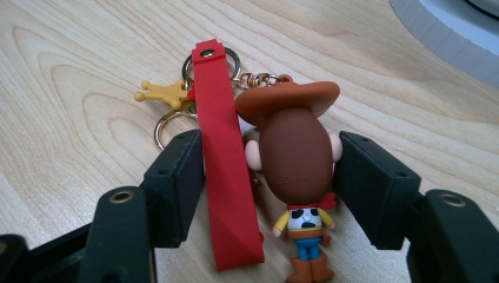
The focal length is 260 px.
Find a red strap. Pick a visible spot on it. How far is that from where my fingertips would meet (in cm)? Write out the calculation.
Where the fingertips would meet: at (269, 156), depth ≈ 11.2 cm
Red strap: at (227, 171), depth ≈ 8.8 cm
Ahead = object depth − fingertip depth = 8.8 − 11.2 = -2.4 cm
Right of the fingertips ≈ -1.6 cm
Down from the fingertips ≈ 0.4 cm
Total distance = √(ahead² + right² + down²) = √((-2.4)² + (-1.6)² + 0.4²) = 2.9 cm
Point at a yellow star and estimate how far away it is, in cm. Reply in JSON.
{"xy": [161, 92], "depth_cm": 12.0}
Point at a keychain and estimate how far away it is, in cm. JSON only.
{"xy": [259, 159], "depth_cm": 8.6}
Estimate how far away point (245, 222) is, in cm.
8.9
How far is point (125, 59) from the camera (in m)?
0.138
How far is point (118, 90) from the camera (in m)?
0.128
